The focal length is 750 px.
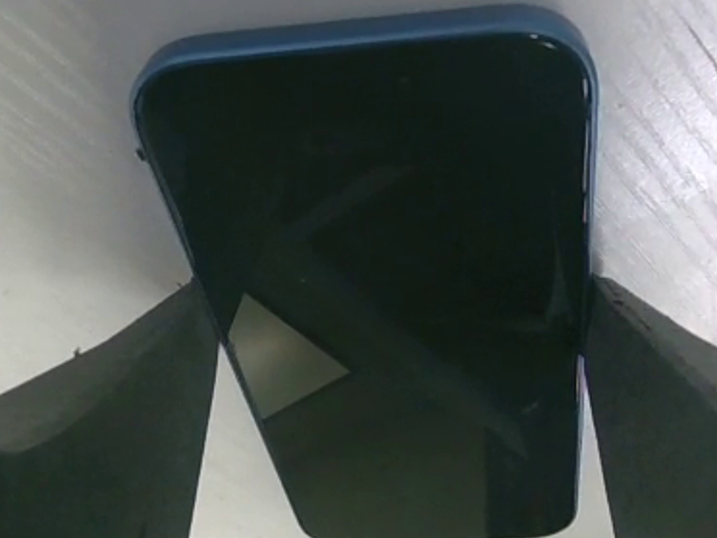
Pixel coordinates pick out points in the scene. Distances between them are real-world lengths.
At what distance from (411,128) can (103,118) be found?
52 millimetres

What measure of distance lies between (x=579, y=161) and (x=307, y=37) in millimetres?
47

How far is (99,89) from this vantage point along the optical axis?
0.122m

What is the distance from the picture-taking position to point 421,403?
0.162 metres

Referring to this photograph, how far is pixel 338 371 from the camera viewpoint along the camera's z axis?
6.13 inches

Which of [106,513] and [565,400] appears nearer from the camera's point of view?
[106,513]

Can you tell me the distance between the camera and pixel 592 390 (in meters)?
0.136

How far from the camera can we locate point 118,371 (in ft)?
0.333

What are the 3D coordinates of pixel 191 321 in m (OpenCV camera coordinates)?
(-0.028, 0.009, 0.131)

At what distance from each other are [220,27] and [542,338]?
8.2 cm

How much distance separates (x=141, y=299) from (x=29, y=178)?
33mm

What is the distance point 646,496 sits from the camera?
0.351 feet

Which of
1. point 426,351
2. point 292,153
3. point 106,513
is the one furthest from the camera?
point 426,351

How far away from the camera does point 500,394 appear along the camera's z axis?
15.7 centimetres

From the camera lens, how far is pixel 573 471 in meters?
0.175

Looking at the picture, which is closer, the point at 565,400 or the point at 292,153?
the point at 292,153

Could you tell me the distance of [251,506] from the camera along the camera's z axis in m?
0.207

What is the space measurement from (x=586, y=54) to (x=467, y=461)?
0.102 meters

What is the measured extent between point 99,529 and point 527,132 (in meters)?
0.080

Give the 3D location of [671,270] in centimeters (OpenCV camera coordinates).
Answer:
(6.1, 0.0, 14.4)

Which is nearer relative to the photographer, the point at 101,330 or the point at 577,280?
the point at 577,280

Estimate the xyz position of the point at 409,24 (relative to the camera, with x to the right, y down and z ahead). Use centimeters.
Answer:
(0.8, -3.6, 10.8)

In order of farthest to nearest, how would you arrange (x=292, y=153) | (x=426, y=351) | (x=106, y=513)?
(x=426, y=351), (x=292, y=153), (x=106, y=513)
